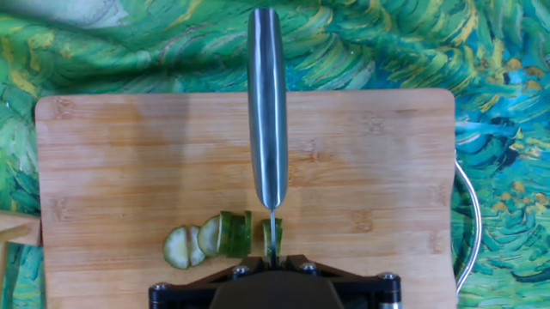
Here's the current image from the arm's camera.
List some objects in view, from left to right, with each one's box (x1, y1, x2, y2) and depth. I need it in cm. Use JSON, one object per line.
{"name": "light wooden object", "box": [0, 210, 41, 306], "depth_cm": 29.8}
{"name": "wooden cutting board", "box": [36, 89, 455, 309], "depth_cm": 31.9}
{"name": "green cucumber slice", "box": [163, 227, 190, 270], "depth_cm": 30.7}
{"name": "green cucumber slice", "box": [188, 226, 205, 266], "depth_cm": 30.9}
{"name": "green cucumber slice", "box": [198, 216, 220, 258], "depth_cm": 30.8}
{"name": "green cucumber slice", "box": [217, 211, 232, 254], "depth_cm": 30.2}
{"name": "green cucumber slice", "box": [226, 215, 248, 258], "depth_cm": 30.2}
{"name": "green cucumber slice", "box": [245, 211, 253, 254], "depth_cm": 30.8}

